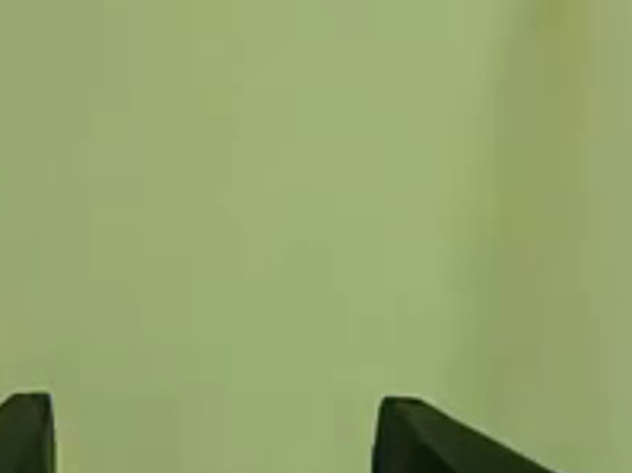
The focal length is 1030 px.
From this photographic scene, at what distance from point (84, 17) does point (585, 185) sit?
0.319ft

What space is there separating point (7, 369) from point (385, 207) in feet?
0.260

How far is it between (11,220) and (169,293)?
3.6 cm

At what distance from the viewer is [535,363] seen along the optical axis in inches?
7.49

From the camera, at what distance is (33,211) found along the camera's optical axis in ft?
0.651

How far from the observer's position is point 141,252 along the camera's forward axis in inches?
7.72

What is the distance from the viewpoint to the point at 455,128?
19.3 cm

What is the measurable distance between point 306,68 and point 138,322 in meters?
0.057

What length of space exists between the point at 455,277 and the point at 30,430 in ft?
0.372

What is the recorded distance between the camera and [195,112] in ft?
0.644

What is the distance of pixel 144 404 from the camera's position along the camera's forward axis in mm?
194

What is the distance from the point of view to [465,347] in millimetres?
191

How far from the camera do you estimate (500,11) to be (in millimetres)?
194

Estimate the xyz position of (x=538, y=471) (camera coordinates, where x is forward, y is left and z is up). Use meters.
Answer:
(0.090, -0.018, -0.019)

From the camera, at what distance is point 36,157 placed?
7.83 inches

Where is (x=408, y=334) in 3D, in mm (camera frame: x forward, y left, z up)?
(192, -15, -18)

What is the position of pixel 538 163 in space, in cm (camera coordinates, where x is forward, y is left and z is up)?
(19.2, -3.7, 1.3)
